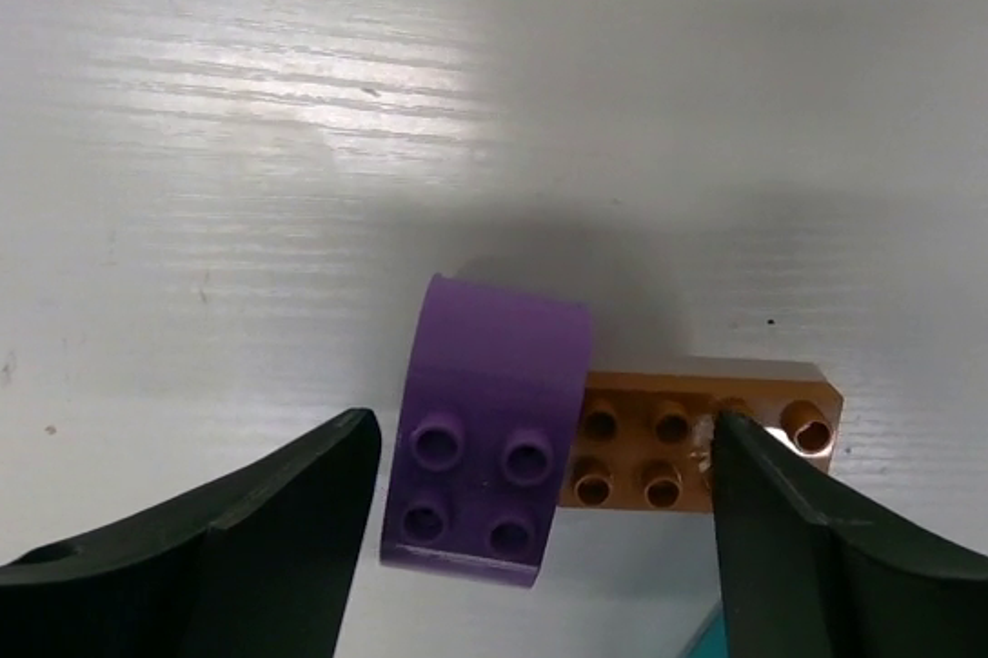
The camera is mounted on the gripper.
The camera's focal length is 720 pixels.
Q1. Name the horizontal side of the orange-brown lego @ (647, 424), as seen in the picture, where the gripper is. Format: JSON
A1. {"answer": "left"}

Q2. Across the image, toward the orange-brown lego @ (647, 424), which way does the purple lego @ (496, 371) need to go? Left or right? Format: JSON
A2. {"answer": "right"}

